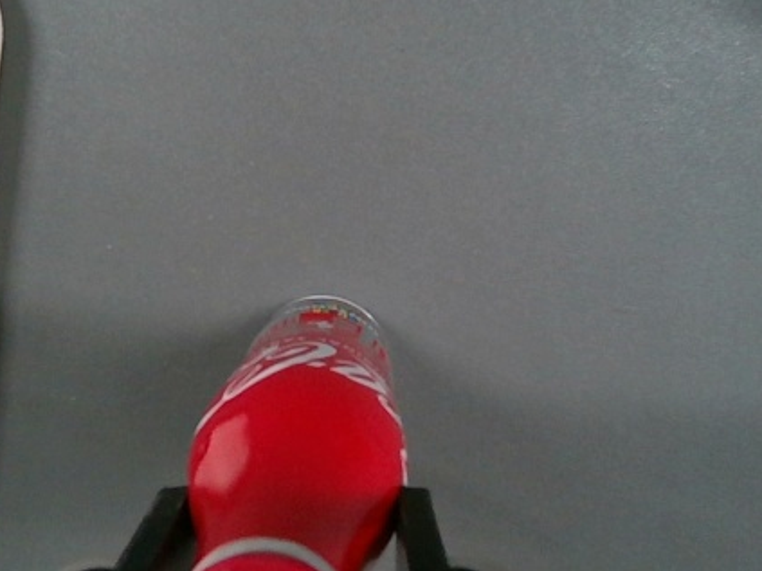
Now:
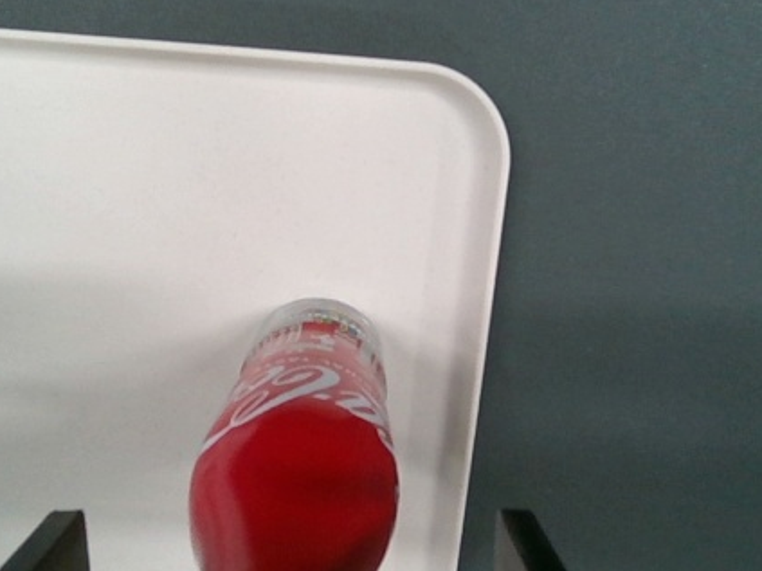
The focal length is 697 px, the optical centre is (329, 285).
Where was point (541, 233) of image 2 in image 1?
[50, 120]
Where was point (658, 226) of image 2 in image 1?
[171, 122]
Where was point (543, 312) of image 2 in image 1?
[53, 205]
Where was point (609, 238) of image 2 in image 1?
[121, 132]
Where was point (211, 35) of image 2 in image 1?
out of view
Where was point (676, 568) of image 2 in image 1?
hidden
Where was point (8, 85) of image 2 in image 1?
out of view
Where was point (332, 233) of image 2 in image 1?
out of view
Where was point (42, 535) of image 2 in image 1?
on the gripper
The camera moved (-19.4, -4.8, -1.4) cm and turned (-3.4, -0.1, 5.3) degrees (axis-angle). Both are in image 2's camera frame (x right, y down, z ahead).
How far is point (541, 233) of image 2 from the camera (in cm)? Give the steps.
Same point in image 1: (50, 120)
Lens distortion: small
Corrected for the turn = (50, 120) rotated by (3.4, 0.1, -5.3) degrees = (31, 103)
Disparity in x = 31 - 541 = -510 px
Pixels from centre = 31 - 329 = -298 px
Depth = (focal length × move right - pixels from centre × move ahead) / disparity = (697 × (-19.4) - (-298) × (-1.4)) / (-510) = (-13521.8 - 417.2) / (-510) = -13939 / (-510) = 27.3 cm
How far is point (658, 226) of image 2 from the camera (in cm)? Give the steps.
Same point in image 1: (171, 122)
Lens distortion: small
Corrected for the turn = (171, 122) rotated by (3.4, 0.1, -5.3) degrees = (153, 93)
Disparity in x = 153 - 658 = -505 px
Pixels from centre = 153 - 329 = -176 px
Depth = (focal length × move right - pixels from centre × move ahead) / disparity = (697 × (-19.4) - (-176) × (-1.4)) / (-505) = (-13521.8 - 246.4) / (-505) = -13768.2 / (-505) = 27.3 cm
